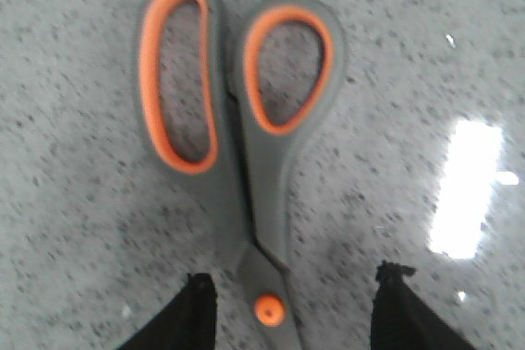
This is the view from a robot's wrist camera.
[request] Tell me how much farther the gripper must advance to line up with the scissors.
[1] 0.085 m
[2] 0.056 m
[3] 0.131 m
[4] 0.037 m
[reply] [2]
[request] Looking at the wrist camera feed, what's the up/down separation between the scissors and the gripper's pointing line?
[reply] 0.012 m up
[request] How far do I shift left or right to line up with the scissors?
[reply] 0.020 m left
